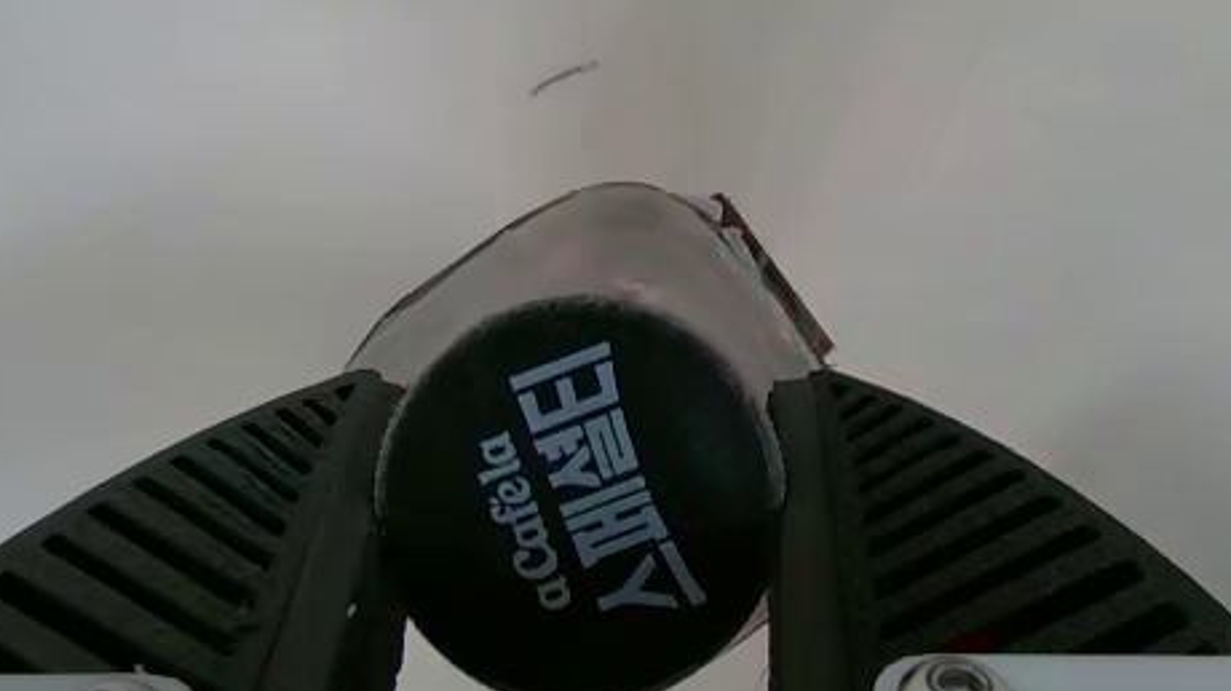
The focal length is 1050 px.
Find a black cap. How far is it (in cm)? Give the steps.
Pixel: (579, 496)
Edge pixels: (387, 541), (778, 463)
Size in pixels = sqrt((778 - 387)^2 + (541 - 463)^2) = 399 px
Physical size ≈ 3.9 cm
Depth = focal length * physical size / size in pixels = 1050 * 3.9 / 399 = 10.3 cm
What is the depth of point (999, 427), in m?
0.32
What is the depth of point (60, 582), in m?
0.08
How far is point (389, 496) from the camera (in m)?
0.10
